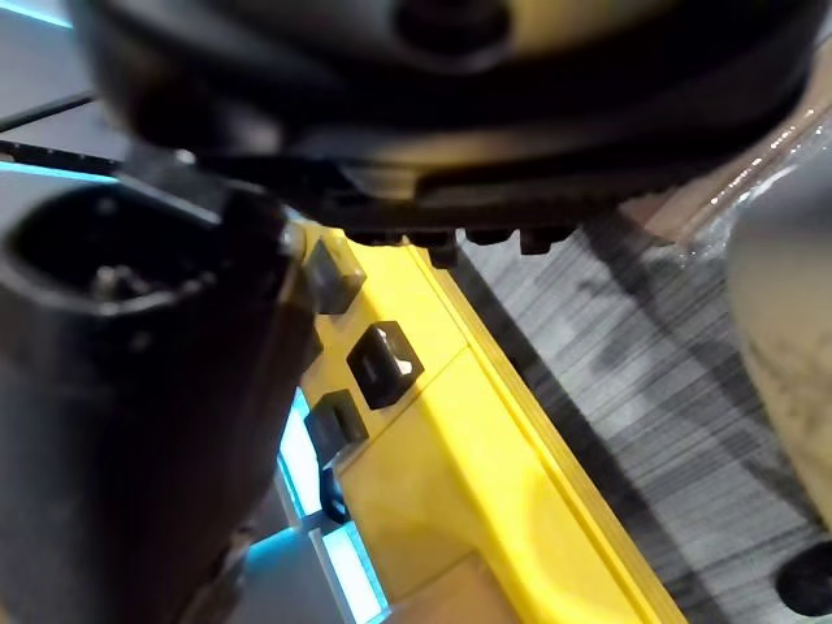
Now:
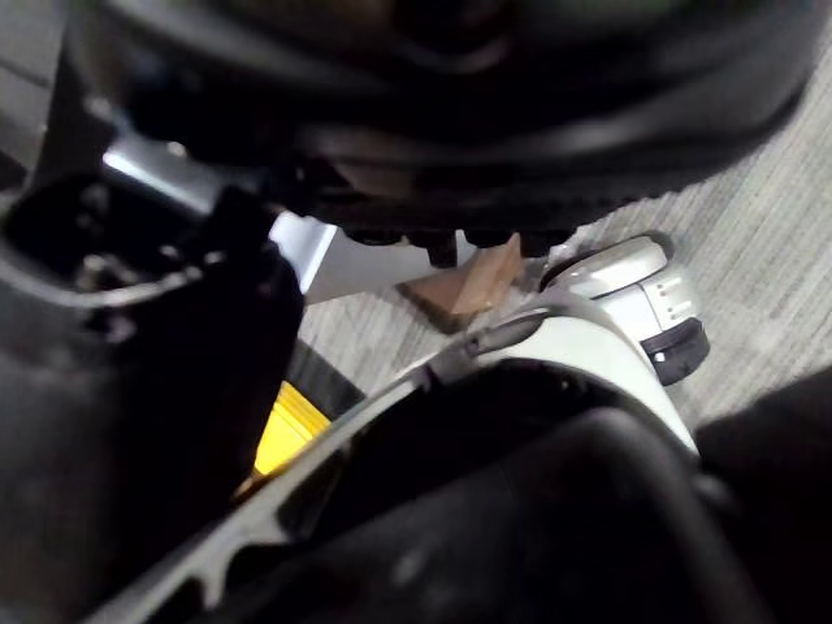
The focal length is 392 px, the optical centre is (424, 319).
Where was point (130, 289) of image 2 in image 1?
moved
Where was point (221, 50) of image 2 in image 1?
on the gripper
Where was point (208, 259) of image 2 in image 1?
on the gripper
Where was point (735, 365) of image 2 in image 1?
out of view
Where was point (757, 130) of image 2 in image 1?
on the gripper
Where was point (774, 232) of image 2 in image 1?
out of view
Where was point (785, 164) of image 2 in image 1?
out of view
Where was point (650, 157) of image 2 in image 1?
on the gripper
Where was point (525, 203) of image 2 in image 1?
on the gripper
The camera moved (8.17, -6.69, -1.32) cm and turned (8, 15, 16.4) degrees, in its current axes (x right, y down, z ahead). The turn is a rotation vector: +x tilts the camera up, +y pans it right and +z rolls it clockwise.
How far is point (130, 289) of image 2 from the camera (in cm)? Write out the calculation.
In image 1: it moved, so can't triangulate
Depth ≈ 4.7 cm
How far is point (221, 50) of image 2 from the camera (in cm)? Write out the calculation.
In image 1: it moves with the camera, so can't triangulate
Depth ≈ 4.2 cm
